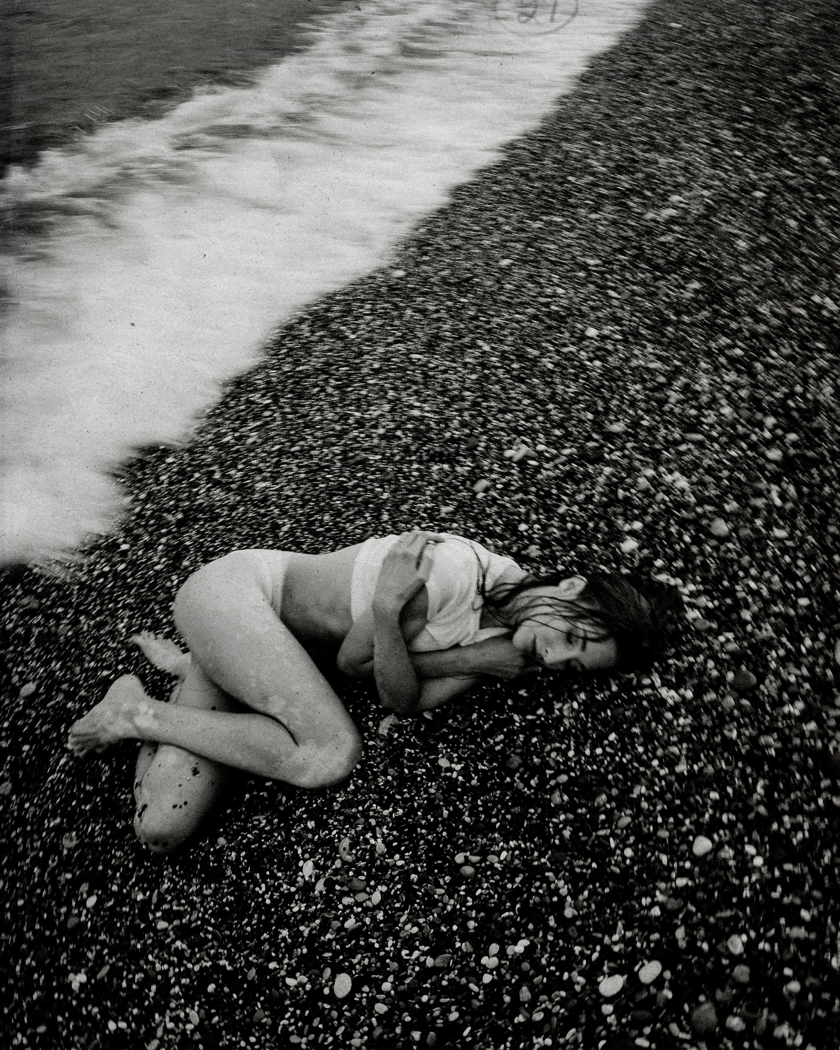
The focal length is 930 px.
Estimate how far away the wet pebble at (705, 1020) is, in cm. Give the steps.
Edges: (704, 1003), (704, 1033)
Real span ≈ 4.7 cm
Span in the image = 1033 - 1003 = 30 px
Distance = focal length · real span / span in the image = 930 · 4.7 / 30 = 145.7 cm
